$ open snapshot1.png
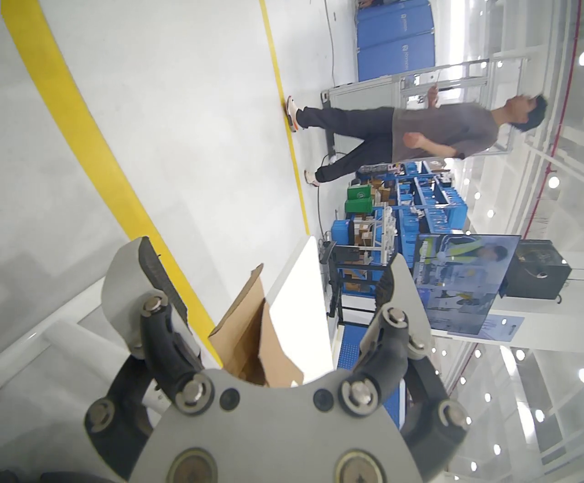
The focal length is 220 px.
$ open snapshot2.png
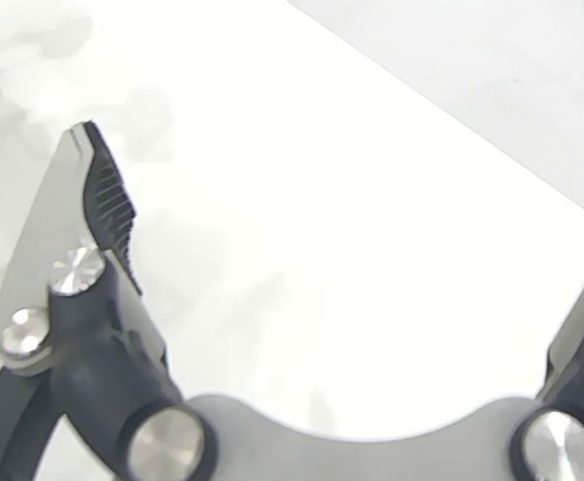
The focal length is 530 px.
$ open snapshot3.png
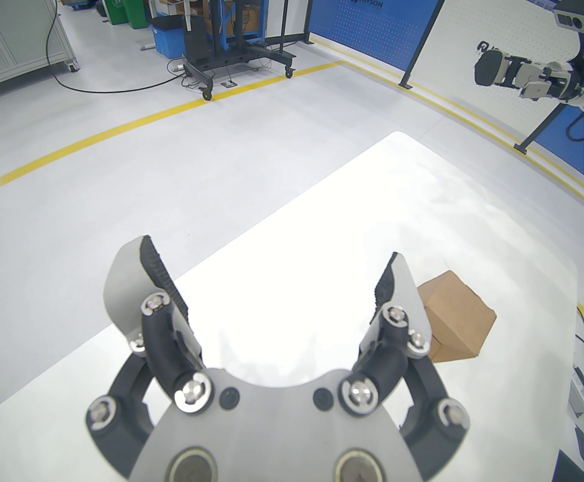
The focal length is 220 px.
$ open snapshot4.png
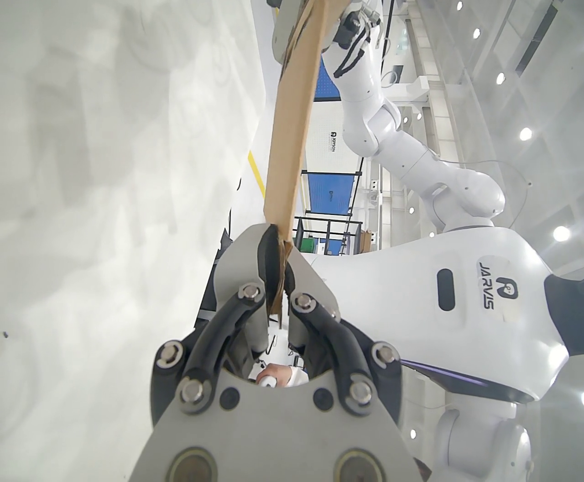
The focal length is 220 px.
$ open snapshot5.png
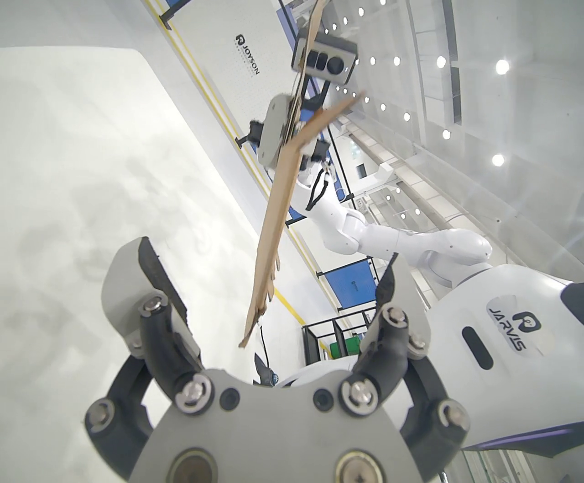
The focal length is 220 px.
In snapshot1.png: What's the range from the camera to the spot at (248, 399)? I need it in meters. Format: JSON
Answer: {"answer_m": 0.06}
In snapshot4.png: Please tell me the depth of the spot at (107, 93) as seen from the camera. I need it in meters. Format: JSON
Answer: {"answer_m": 0.18}
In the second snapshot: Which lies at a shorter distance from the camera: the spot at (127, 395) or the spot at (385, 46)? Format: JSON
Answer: {"answer": "spot at (127, 395)"}
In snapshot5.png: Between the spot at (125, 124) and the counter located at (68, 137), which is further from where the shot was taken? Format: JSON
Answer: {"answer": "spot at (125, 124)"}
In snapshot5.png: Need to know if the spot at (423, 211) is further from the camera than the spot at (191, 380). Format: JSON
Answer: {"answer": true}
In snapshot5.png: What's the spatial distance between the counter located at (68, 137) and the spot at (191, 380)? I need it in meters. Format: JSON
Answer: {"answer_m": 0.34}
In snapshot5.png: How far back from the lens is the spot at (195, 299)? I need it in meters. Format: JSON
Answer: {"answer_m": 0.37}
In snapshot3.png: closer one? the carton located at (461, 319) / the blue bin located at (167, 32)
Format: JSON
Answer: {"answer": "carton"}
